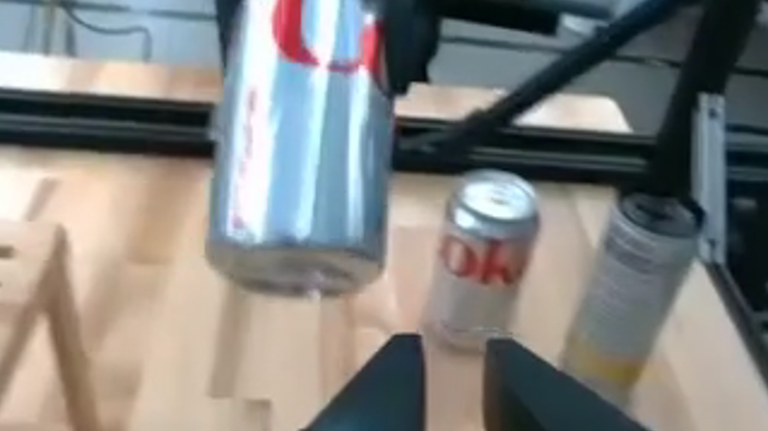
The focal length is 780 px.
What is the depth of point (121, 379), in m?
0.517
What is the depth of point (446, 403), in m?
0.533
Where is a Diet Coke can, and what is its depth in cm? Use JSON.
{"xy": [492, 203], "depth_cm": 51.3}
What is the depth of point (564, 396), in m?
0.084
